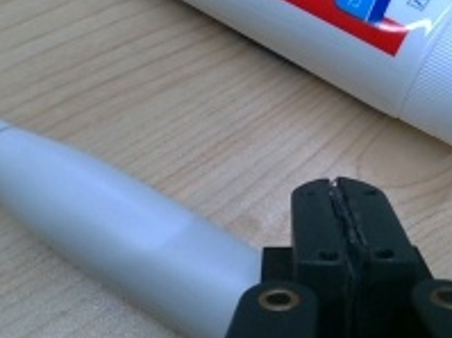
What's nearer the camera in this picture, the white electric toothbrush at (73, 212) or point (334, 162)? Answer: The white electric toothbrush at (73, 212)
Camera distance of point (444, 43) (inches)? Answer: 4.6 inches
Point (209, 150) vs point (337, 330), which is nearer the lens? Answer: Point (337, 330)
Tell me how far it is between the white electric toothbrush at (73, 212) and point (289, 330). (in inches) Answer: 2.9 inches
